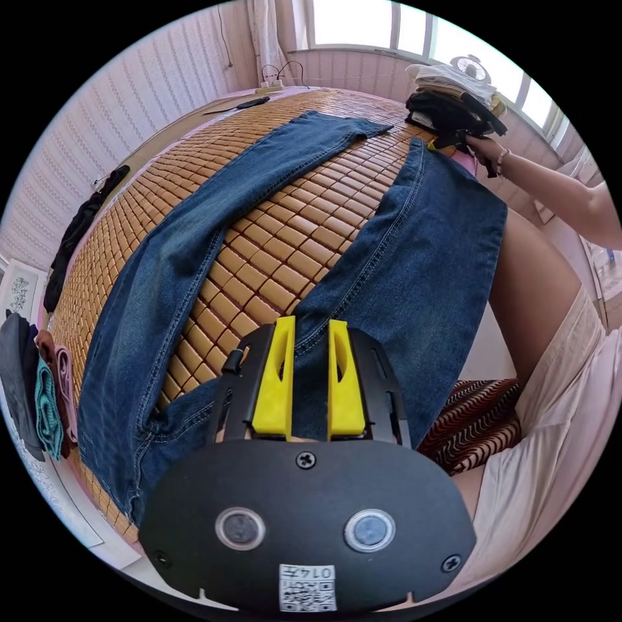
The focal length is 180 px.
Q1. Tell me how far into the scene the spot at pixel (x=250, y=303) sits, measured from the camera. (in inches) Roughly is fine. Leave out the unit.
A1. 8

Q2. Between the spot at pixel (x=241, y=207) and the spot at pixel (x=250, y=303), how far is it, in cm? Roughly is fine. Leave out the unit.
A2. 15

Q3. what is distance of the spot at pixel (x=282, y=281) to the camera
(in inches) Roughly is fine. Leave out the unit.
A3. 8

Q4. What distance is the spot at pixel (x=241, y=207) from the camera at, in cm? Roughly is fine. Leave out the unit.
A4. 22

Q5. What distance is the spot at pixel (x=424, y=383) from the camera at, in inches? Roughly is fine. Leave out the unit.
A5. 6

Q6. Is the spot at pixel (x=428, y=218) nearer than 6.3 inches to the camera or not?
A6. no

